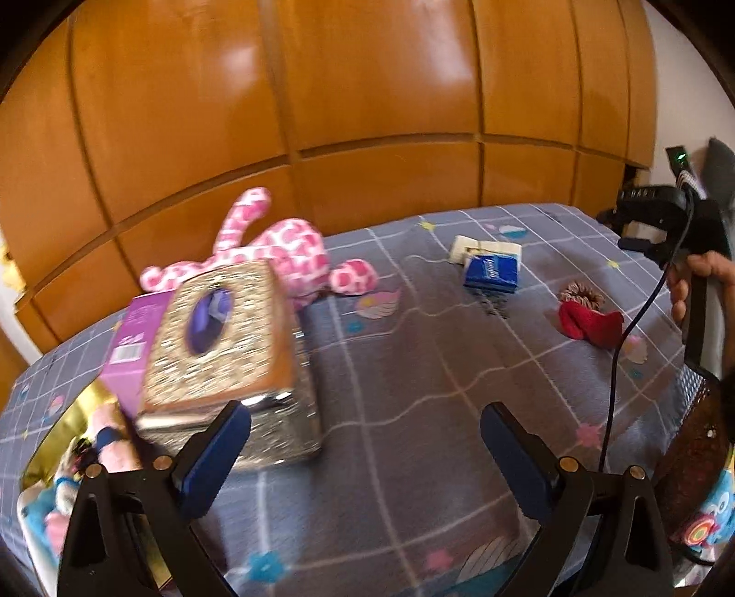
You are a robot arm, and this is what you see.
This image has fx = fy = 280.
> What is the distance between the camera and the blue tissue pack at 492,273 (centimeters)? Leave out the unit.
33
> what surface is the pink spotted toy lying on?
a bed with a grey checked cover
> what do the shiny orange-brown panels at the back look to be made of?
They look like polished or varnished wood.
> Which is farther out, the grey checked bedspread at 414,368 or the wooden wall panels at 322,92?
wooden wall panels
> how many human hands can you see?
just one
